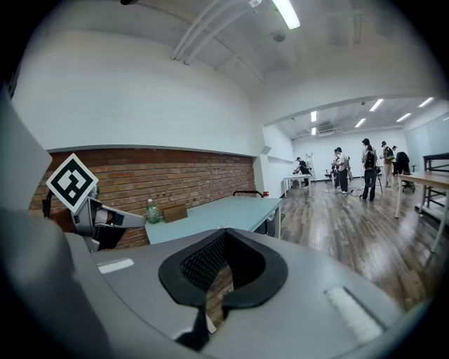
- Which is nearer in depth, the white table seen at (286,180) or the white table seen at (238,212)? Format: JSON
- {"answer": "white table seen at (238,212)"}
